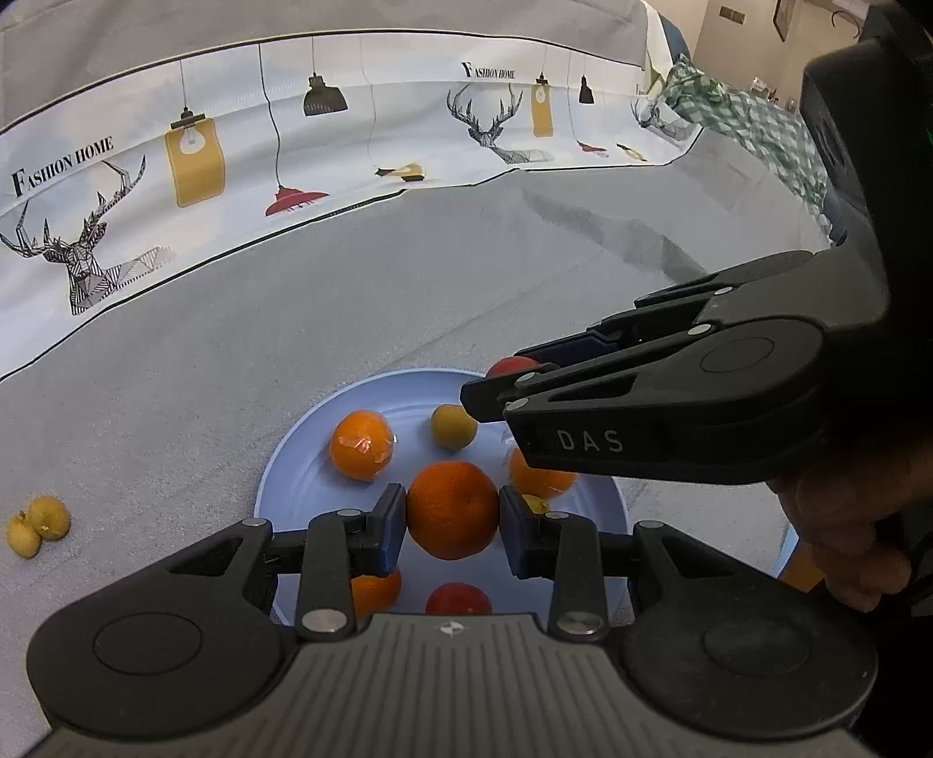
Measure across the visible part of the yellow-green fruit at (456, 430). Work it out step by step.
Real size: about 2.9 cm
Edges: (435, 409), (469, 444)
Size in the image = sqrt((469 - 435)^2 + (444 - 409)^2) = 49 px
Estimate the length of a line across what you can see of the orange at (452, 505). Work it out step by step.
Real size: about 3.5 cm
Edges: (452, 460), (452, 559)
Size in the image = 559 - 460 = 99 px
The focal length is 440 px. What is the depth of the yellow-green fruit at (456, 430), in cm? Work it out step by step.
Depth = focal length * real size / size in the image = 440 * 2.9 / 49 = 26.0 cm
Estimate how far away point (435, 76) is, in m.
0.513
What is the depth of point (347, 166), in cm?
49.8
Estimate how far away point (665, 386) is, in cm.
9.0
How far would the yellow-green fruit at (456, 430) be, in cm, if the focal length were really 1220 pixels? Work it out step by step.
Depth = focal length * real size / size in the image = 1220 * 2.9 / 49 = 72.2 cm
